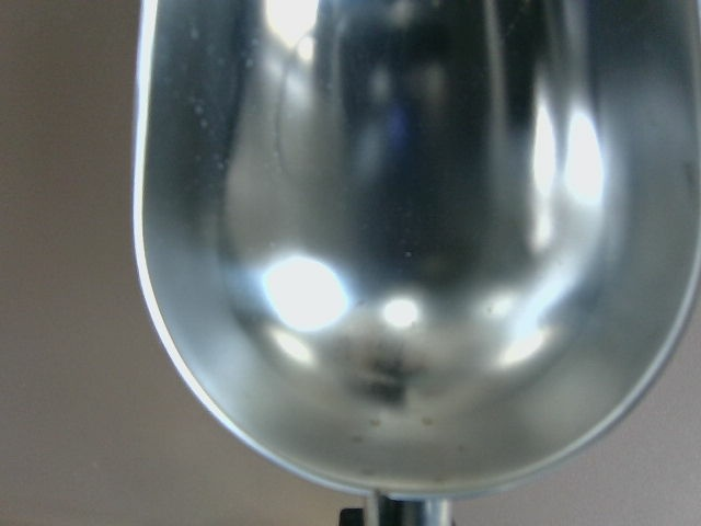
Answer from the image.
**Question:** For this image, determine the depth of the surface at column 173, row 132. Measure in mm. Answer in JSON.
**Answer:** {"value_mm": 124}

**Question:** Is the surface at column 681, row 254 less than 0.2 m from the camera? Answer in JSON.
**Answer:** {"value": true}

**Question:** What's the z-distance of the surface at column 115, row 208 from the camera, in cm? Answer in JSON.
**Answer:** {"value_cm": 21.1}

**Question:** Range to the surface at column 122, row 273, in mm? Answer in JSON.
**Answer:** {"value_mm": 223}

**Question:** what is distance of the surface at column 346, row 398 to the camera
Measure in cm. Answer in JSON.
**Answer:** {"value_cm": 11.8}

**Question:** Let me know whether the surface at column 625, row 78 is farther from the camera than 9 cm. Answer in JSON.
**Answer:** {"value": true}

